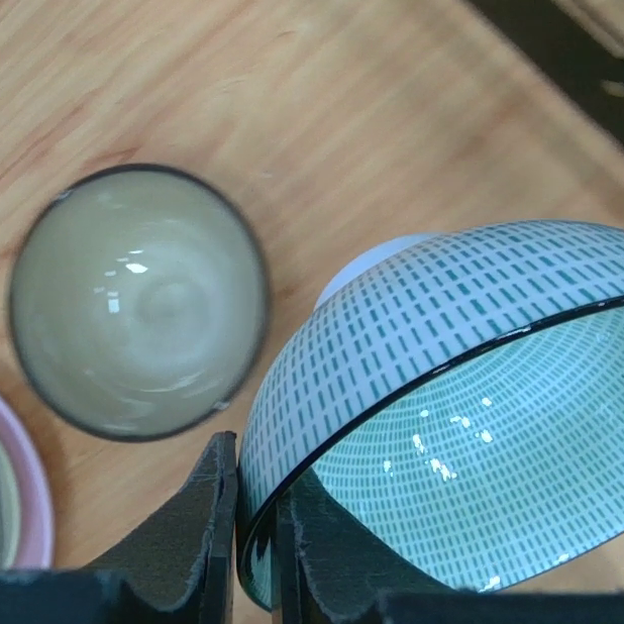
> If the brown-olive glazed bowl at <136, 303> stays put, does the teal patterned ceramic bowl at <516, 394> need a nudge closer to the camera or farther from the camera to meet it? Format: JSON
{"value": "farther"}
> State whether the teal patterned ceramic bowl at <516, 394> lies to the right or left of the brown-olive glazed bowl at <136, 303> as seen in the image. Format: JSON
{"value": "right"}
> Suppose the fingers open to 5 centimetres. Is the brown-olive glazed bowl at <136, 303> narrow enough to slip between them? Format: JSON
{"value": false}
